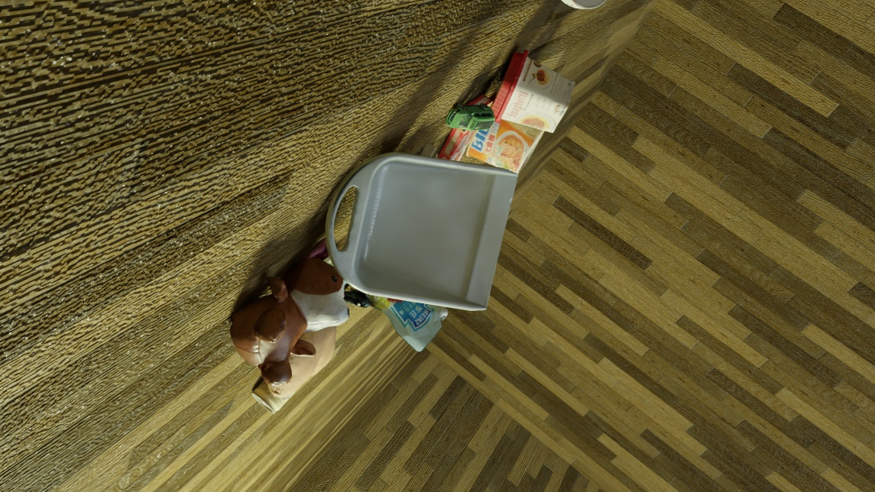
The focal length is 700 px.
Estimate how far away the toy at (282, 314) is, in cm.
96.3
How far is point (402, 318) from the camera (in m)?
1.384
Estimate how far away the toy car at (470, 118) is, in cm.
119.5
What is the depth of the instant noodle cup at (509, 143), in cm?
140.8
